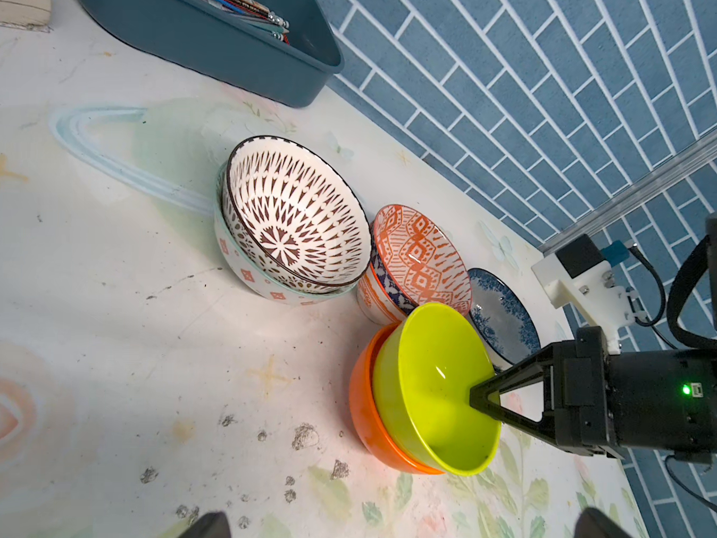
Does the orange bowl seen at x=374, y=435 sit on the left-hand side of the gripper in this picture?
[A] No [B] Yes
[B]

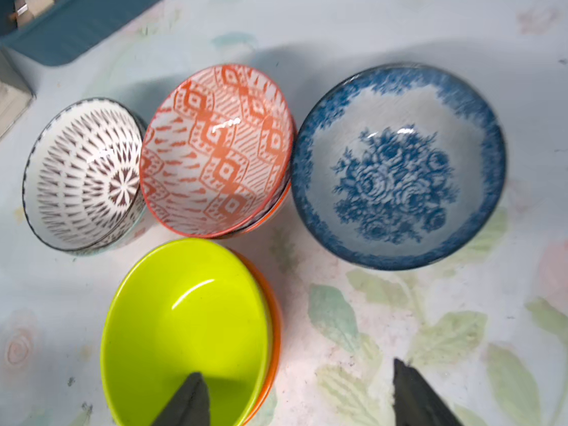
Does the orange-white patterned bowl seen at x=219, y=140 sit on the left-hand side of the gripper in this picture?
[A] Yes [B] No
[A]

